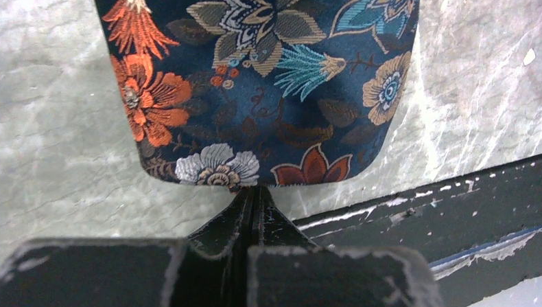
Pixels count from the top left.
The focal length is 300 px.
Out of the table near (x=40, y=124) and the surface at (x=525, y=93), the one further from the camera is the surface at (x=525, y=93).
Out of the surface at (x=508, y=264) and the surface at (x=414, y=55), the one further from the camera is the surface at (x=508, y=264).
Out of the surface at (x=79, y=36) and the surface at (x=312, y=92), the one further from the camera is the surface at (x=79, y=36).
Out of the surface at (x=390, y=97) and the surface at (x=342, y=238), the one further from the camera is the surface at (x=342, y=238).
distance from the table near (x=40, y=124) to the surface at (x=79, y=36) is roughly 3.8 cm
Measured point to point, the surface at (x=342, y=238) and the surface at (x=508, y=264) are 16.7 cm apart.
In the real scene, the surface at (x=525, y=93) and the surface at (x=390, y=97) are separated by 17.1 cm, point to point.
The actual distance between the surface at (x=312, y=92) and the surface at (x=414, y=55) is close to 10.8 cm.
